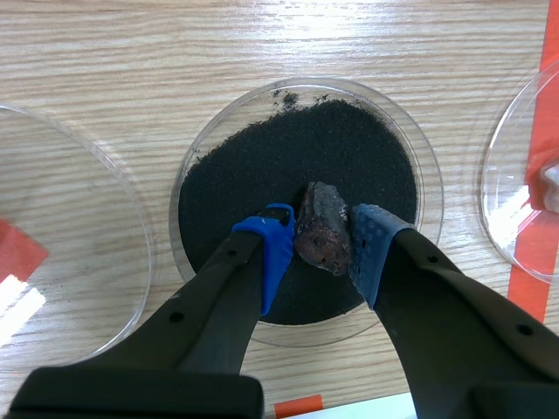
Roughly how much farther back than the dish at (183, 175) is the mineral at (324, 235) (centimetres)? 2.2
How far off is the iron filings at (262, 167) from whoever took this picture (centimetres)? 11.9
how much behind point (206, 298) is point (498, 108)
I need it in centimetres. 4.2
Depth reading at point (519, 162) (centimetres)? 13.6
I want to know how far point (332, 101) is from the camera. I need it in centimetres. 11.8
